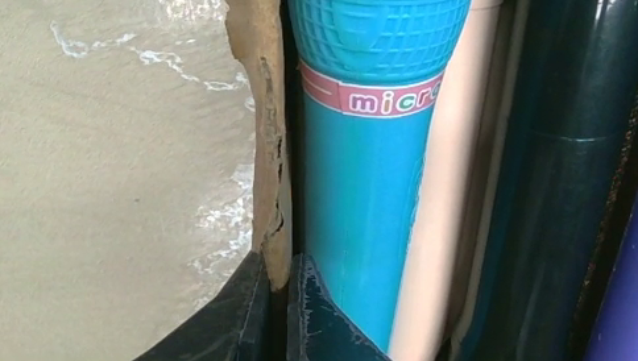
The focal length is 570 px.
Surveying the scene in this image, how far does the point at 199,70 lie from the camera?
247mm

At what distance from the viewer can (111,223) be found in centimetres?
26.9

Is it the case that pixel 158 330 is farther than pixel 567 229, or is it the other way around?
pixel 158 330

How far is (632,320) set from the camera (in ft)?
0.58

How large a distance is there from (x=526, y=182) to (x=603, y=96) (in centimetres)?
3.3

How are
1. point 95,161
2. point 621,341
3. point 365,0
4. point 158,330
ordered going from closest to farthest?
point 365,0
point 621,341
point 95,161
point 158,330

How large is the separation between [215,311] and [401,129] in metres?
0.07

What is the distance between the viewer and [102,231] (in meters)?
0.27

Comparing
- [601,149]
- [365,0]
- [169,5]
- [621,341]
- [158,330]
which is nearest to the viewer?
[365,0]

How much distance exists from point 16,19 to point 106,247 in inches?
4.31

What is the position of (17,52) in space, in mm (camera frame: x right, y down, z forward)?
(-130, -55, 241)

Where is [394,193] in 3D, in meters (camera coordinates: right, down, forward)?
(0.020, 0.003, 0.153)

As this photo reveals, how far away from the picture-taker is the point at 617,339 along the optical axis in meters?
0.18

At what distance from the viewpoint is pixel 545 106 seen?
0.521 feet

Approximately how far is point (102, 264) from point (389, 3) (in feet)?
0.70

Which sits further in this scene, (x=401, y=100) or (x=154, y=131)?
(x=154, y=131)

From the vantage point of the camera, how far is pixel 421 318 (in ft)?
0.69

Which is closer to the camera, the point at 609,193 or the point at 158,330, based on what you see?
the point at 609,193

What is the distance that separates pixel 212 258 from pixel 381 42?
0.18 metres

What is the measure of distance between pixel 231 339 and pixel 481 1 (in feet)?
0.40

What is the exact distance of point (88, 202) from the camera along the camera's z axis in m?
0.26

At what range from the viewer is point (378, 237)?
0.16 meters

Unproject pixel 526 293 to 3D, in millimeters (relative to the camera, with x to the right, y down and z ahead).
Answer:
(67, 36, 185)
